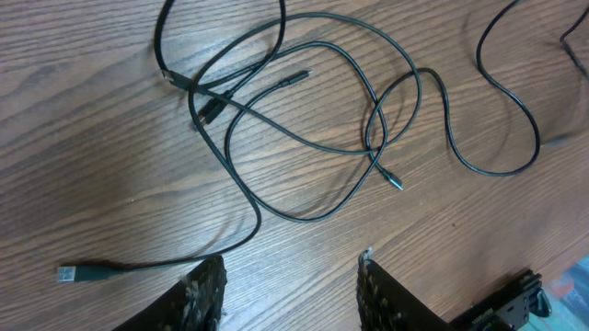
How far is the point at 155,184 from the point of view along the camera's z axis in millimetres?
275

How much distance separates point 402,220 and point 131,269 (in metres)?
0.321

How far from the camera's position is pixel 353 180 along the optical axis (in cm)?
35.6

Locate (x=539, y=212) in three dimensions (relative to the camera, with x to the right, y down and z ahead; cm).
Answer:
(42.2, 8.1, 51.1)

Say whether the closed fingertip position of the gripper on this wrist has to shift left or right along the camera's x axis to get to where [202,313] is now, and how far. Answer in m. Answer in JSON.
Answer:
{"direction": "left", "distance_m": 0.023}

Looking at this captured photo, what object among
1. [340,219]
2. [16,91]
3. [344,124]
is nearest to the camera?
[16,91]

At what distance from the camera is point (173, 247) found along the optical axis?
0.292 metres

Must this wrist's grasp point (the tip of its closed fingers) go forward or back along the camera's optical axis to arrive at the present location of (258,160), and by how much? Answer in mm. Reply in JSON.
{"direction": "forward", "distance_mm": 212}

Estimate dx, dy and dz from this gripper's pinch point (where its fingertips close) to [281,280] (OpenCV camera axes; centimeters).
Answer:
(-1.6, 9.9, 25.0)

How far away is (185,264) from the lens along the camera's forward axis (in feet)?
0.985

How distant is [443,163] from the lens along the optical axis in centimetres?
40.4

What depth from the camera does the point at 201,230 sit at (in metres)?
0.299

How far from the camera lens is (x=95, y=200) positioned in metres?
0.259

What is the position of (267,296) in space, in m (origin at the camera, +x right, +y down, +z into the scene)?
(-0.033, 0.150, 0.342)

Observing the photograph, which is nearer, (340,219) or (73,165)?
(73,165)

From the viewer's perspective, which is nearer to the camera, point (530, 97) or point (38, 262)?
point (38, 262)

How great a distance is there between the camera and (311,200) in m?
0.340

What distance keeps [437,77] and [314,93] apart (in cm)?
16.8

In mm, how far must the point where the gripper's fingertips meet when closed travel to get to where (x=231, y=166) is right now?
214

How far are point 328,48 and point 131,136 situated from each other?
0.687 ft

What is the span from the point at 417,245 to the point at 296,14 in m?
0.334

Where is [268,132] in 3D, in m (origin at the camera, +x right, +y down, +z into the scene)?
(-0.028, -0.034, 0.306)

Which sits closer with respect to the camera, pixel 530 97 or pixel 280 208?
pixel 280 208

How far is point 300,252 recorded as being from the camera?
0.347 m

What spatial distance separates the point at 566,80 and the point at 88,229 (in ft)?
2.213

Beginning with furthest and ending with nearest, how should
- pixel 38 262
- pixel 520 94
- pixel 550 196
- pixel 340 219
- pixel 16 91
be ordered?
pixel 550 196
pixel 520 94
pixel 340 219
pixel 38 262
pixel 16 91

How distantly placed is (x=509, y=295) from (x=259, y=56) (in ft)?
1.783
